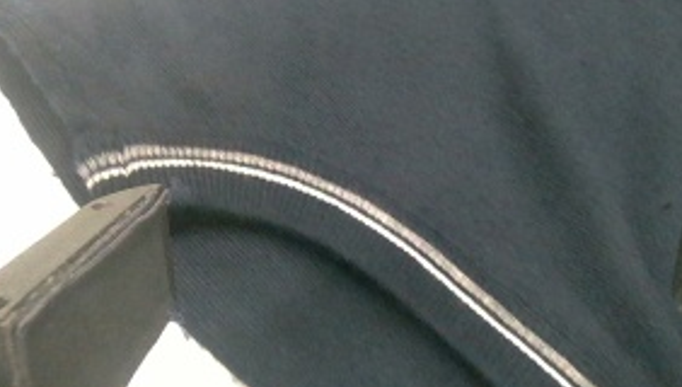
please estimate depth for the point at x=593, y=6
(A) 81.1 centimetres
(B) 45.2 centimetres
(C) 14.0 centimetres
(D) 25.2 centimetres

(D) 25.2 centimetres

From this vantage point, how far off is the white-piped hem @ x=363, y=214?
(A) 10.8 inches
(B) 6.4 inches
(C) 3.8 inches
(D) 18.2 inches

(B) 6.4 inches

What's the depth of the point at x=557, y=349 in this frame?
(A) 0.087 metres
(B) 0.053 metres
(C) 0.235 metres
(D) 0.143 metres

(D) 0.143 metres

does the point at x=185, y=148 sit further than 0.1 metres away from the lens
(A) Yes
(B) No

(A) Yes

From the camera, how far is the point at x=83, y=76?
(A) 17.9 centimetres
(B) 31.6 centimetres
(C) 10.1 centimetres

(A) 17.9 centimetres

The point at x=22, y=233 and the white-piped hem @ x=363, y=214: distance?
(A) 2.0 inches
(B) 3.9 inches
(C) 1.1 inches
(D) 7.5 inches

(B) 3.9 inches

